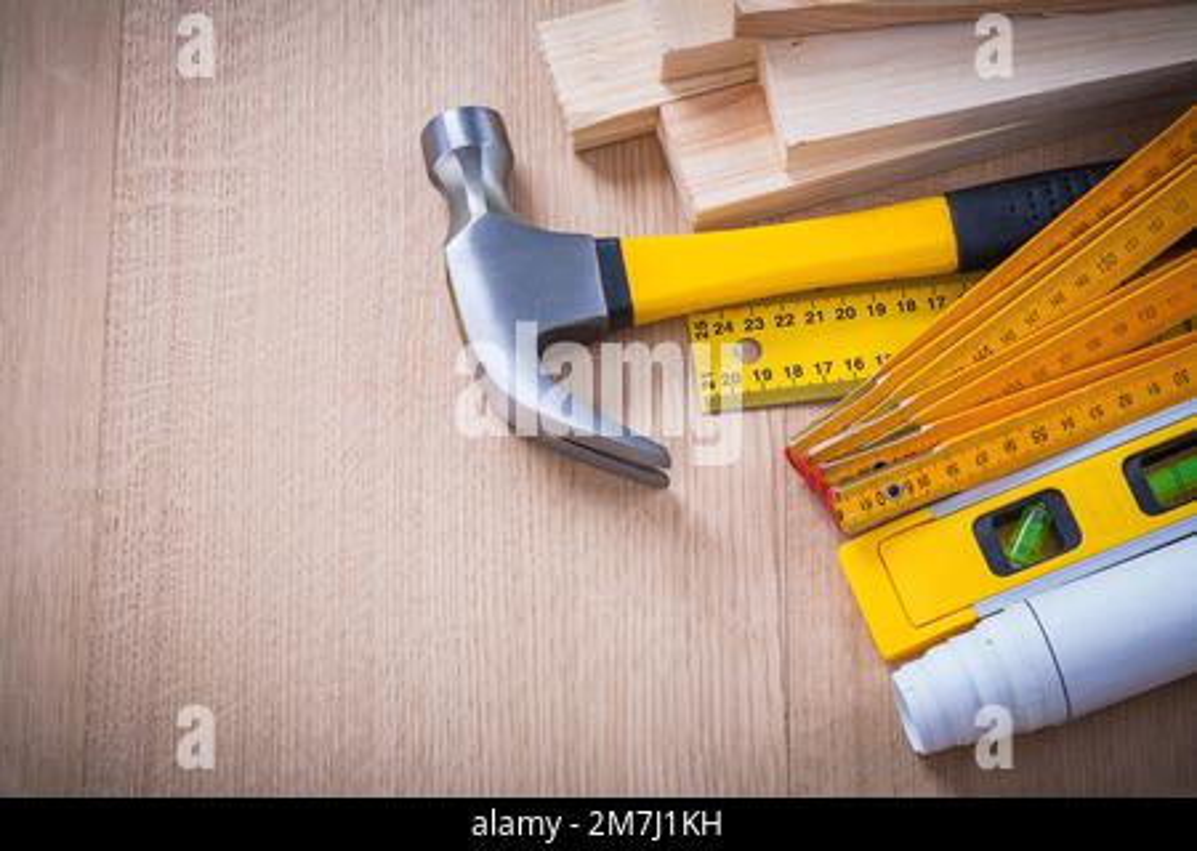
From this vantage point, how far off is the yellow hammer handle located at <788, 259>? I'd say 647 millimeters.
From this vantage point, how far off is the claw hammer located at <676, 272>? I'd say 648 millimeters.
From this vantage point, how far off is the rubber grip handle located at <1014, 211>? I'd say 649 millimeters.
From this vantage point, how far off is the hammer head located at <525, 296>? I'd say 642 millimeters.
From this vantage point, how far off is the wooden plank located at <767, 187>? I'd say 652 millimeters.
